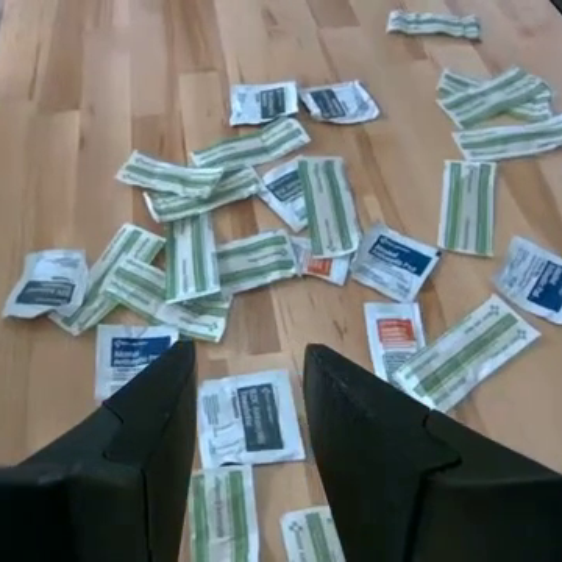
**Tell me if the white packet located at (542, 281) is up or down from the green-and-white bandage strip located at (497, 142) in this photo.**
down

**Would the white packet be to the left of the fingers in this picture?**
nope

**Is the tool center point of the end effector to the left of the green-and-white bandage strip?**
yep

**Assess: does a 0.22m forward motion of the gripper leave the fingertips short of the green-and-white bandage strip?**
yep

**Does a forward translation of 0.09m leave the gripper's fingertips short of the point level with the white packet?**
yep

